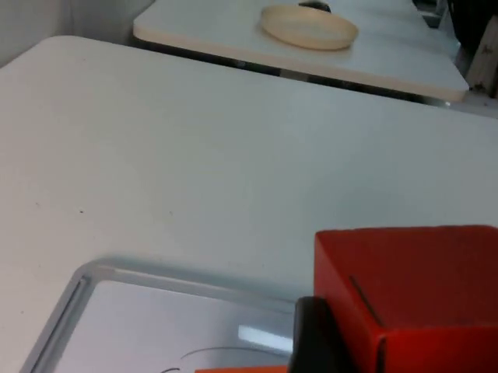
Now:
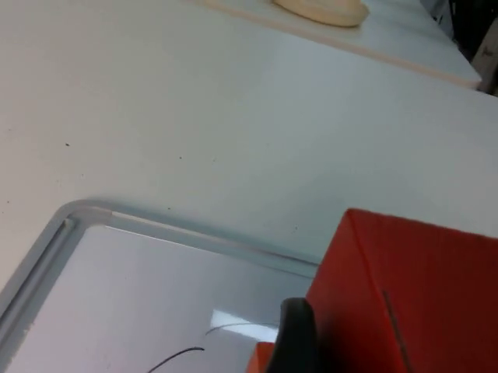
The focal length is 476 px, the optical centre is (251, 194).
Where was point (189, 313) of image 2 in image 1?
[175, 349]
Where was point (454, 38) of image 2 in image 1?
[454, 37]
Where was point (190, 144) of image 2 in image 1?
[182, 198]
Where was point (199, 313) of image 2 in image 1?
[182, 349]
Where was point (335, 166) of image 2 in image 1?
[308, 204]
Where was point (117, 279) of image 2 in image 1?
[120, 326]
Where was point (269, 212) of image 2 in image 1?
[246, 254]
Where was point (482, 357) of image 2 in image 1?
on the gripper
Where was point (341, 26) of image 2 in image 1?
[332, 49]
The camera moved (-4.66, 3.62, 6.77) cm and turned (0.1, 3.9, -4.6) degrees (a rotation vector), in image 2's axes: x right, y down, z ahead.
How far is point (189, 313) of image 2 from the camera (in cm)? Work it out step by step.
Same point in image 1: (175, 349)
Lens distortion: small
Without the rotation = (175, 349) rotated by (-0.1, -3.9, 4.6) degrees = (129, 344)
Parallax in x = 129 - 189 = -60 px
Pixels from centre = 129 - 251 = -122 px
Depth = (focal length · move right - pixels from centre · move ahead) / parallax = (476 · (-4.66) - (-122) · 6.77) / (-60) = (-2218.16 - (-825.94)) / (-60) = -1392.22 / (-60) = 23.2 cm
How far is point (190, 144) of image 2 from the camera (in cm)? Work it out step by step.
Same point in image 1: (182, 198)
Lens distortion: small
Without the rotation = (182, 198) rotated by (-0.1, -3.9, 4.6) degrees = (148, 192)
Parallax in y = 192 - 144 = 48 px
Pixels from centre = 192 - 194 = -2 px
Depth = (focal length · move down - pixels from centre · move ahead) / parallax = (476 · 3.62 - (-2) · 6.77) / 48 = (1723.12 - (-13.54)) / 48 = 1736.66 / 48 = 36.2 cm
